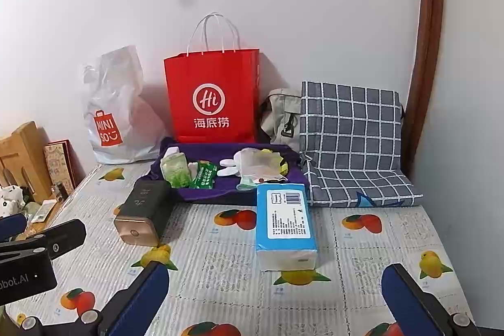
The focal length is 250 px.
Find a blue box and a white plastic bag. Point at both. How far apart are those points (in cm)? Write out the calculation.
Blue box: at (285, 228), depth ~ 38.3 cm
White plastic bag: at (126, 132), depth ~ 55.1 cm
Offset in the image plane ~ 44.8 cm
Depth offset = 55.1 - 38.3 = 16.8 cm
Straight-line distance = sqrt(offset in the image plane**2 + depth offset**2) = sqrt(44.8**2 + 16.8**2) = 47.8 cm
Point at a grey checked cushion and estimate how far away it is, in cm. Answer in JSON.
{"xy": [351, 127], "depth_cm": 57.8}
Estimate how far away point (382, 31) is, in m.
0.573
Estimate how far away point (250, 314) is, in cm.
32.5
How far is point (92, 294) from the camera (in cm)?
31.5
